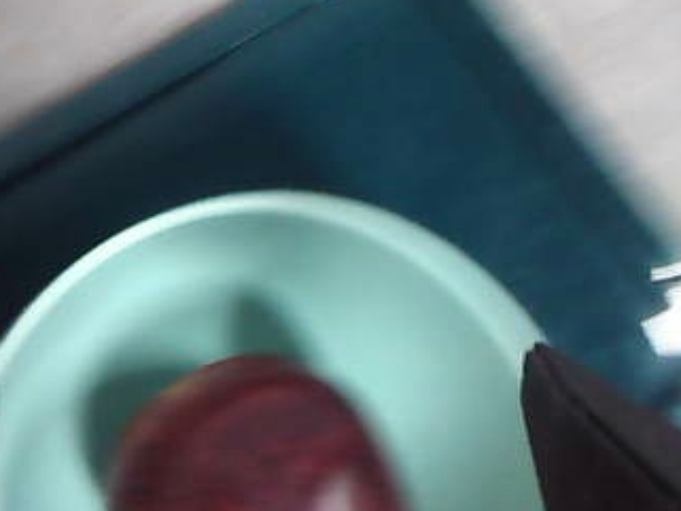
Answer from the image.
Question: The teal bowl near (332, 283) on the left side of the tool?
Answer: no

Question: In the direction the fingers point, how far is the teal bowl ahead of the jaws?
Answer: 8.5 cm

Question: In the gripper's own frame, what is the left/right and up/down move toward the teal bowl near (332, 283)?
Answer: 1.5 cm right, 3.3 cm down

